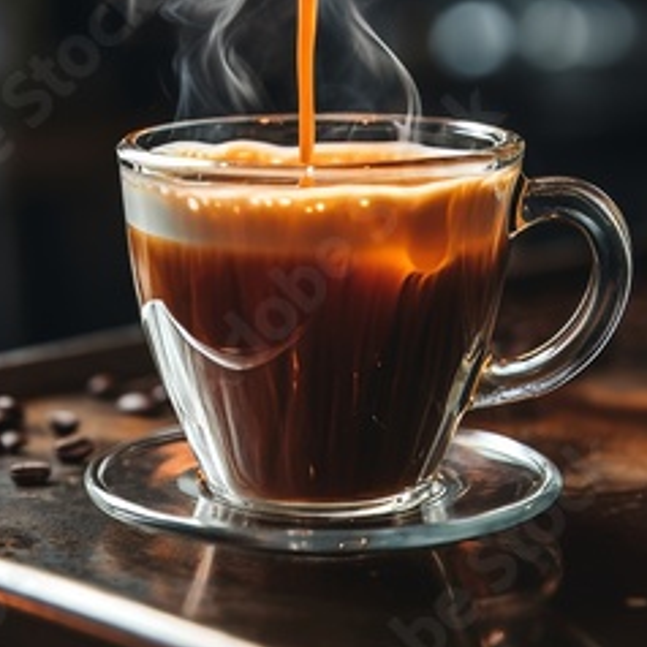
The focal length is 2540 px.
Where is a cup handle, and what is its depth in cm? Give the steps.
Pixel: (591, 305)
Endpoints: (536, 395), (596, 188)
Size in pixels = √((596 − 536)² + (395 − 188)²) = 216 px
Actual size ≈ 4.5 cm
Depth = focal length × actual size ÷ size in pixels = 2540 × 4.5 ÷ 216 = 52.9 cm
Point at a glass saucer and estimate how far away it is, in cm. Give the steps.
Pixel: (444, 517)
Endpoints: (91, 496), (553, 501)
Size in pixels = √((553 − 91)² + (501 − 496)²) = 462 px
Actual size ≈ 9.4 cm
Depth = focal length × actual size ÷ size in pixels = 2540 × 9.4 ÷ 462 = 51.7 cm
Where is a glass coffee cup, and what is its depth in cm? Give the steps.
Pixel: (341, 327)
Endpoints: (91, 468), (613, 207)
Size in pixels = √((613 − 91)² + (468 − 207)²) = 584 px
Actual size ≈ 11.9 cm
Depth = focal length × actual size ÷ size in pixels = 2540 × 11.9 ÷ 584 = 51.8 cm
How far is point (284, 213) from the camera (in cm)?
50.0
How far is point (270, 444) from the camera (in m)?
0.516
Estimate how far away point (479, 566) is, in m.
0.479
